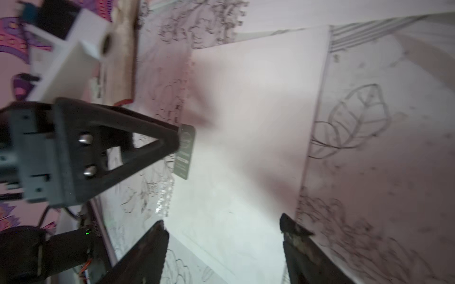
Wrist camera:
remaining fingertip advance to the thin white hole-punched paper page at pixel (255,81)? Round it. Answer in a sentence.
The fingertips would draw even with the thin white hole-punched paper page at pixel (255,81) after a forward move of 10cm.
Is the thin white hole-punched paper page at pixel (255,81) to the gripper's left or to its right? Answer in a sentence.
To bring the tool in line with the thin white hole-punched paper page at pixel (255,81), nudge it right.
